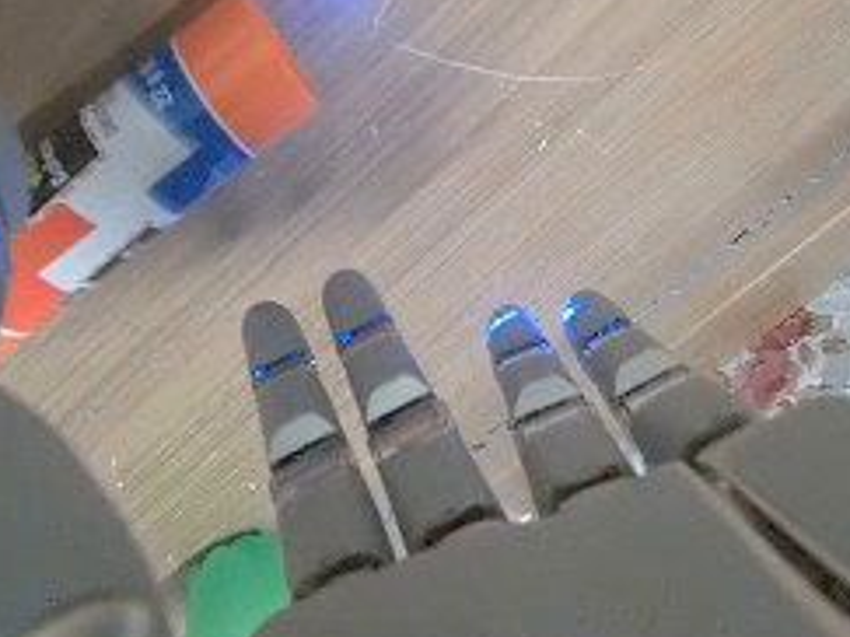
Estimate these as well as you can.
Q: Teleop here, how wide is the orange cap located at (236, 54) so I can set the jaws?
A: About 1.7 cm
